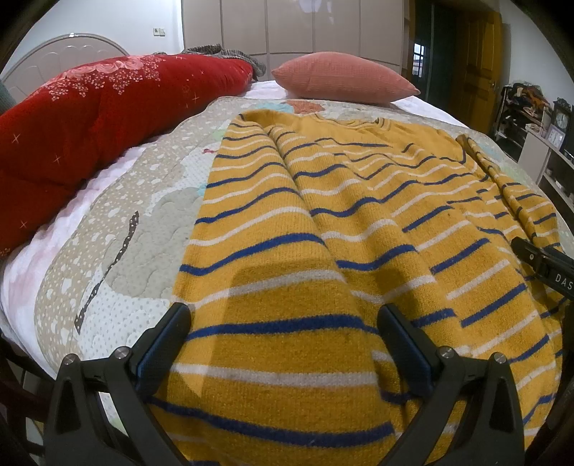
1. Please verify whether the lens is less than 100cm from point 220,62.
yes
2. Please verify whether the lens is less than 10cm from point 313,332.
yes
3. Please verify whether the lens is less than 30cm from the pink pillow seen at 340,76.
no
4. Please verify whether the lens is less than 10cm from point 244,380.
yes
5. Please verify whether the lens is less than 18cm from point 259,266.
yes
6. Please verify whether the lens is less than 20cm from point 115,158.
no
